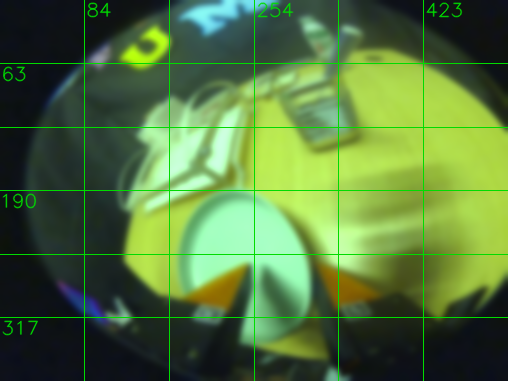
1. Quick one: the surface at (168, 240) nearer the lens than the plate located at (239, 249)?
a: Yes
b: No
b
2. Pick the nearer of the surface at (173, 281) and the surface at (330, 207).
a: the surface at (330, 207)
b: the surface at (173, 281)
a
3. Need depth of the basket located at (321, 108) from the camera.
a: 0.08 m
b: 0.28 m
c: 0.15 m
c
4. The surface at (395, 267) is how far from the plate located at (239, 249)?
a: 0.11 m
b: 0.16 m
b
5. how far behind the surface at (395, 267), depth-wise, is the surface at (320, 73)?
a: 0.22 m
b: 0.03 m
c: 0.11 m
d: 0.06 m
a
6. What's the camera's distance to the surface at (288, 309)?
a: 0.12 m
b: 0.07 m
a
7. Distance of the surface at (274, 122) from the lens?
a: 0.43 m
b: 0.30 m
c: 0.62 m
b
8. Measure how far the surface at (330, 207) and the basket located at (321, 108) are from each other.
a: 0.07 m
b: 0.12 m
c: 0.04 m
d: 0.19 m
b
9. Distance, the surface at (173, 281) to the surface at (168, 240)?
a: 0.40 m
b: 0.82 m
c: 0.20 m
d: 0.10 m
d
